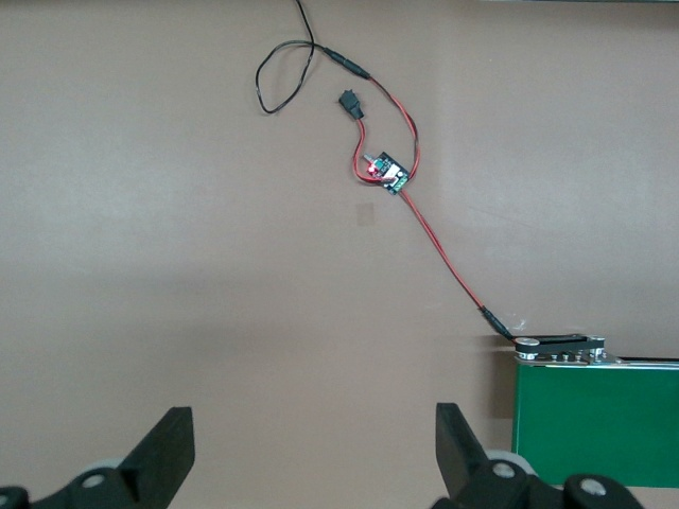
Seen from the wrist camera, the small circuit board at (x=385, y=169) is offset from the fingertips by seven centimetres to the right.
The gripper's remaining advance to be level with the small circuit board is thirty-nine centimetres.
